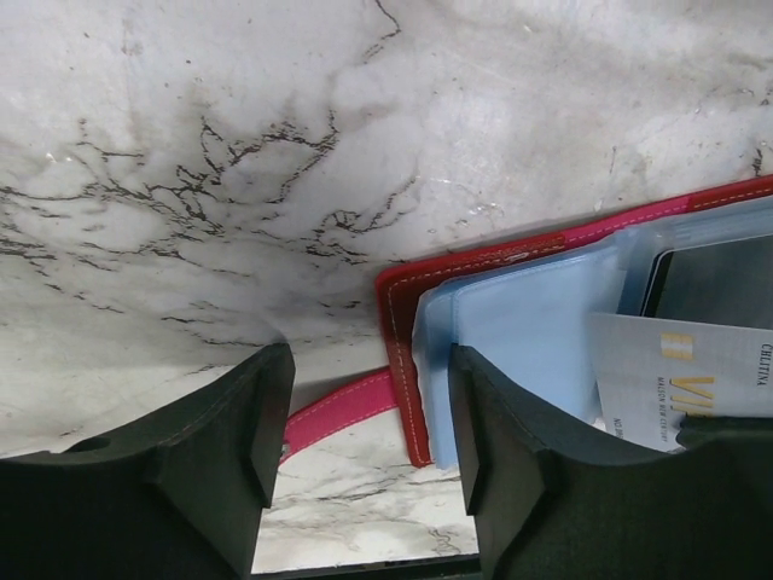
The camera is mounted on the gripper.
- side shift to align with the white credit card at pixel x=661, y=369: right by 9.4 cm
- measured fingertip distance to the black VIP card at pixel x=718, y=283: 11.6 cm
